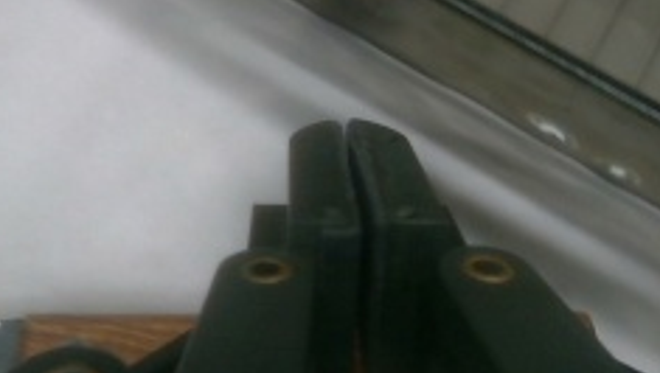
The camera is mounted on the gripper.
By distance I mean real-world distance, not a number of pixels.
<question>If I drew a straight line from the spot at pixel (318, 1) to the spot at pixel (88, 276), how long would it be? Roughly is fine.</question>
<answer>7cm</answer>
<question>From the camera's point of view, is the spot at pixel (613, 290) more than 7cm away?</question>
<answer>yes</answer>
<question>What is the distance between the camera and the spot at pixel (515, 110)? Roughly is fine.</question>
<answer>12cm</answer>
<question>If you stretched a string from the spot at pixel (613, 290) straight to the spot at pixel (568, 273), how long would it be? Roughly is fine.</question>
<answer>1cm</answer>
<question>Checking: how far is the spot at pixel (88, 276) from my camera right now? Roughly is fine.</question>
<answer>12cm</answer>
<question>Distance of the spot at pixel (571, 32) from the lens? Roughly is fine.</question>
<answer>13cm</answer>
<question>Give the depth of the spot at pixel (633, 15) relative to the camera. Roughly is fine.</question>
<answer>13cm</answer>
